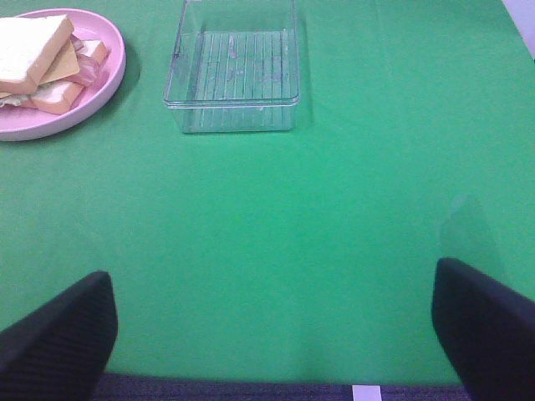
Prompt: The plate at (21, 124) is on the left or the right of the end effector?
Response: left

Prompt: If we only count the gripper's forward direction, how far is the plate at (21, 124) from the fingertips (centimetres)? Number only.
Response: 34.4

